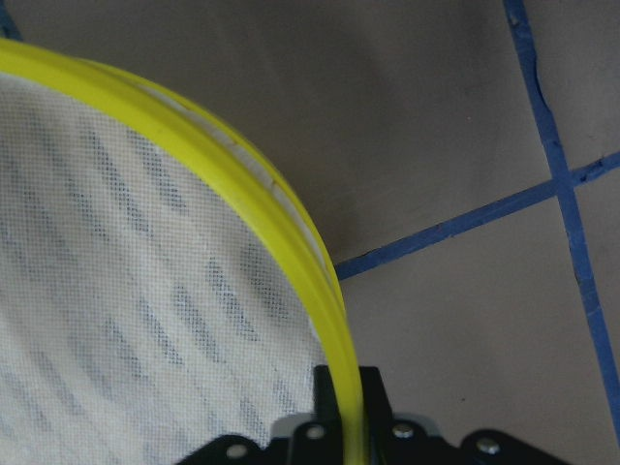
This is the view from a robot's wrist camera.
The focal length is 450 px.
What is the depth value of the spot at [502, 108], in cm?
23.9cm
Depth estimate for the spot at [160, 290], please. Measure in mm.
161mm
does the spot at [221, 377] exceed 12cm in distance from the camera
yes
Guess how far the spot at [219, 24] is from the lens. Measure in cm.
22.3cm
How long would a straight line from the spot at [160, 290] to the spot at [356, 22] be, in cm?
16.2cm
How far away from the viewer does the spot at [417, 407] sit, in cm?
27.8cm
